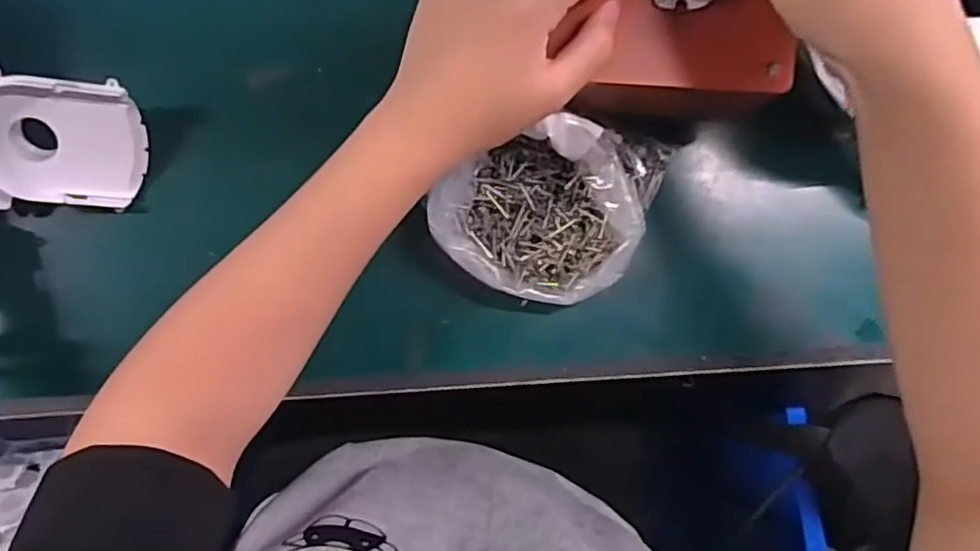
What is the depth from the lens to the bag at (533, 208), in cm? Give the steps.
Edges: (436, 183), (631, 256)
Physical span across the line of sight ≈ 11.5 cm
Span in pixels = sqrt((631 - 436)^2 + (256 - 183)^2) = 208 px
Focal length ≈ 660 px
Depth = focal length * physical span / span in pixels = 660 * 11.5 / 208 = 36.5 cm
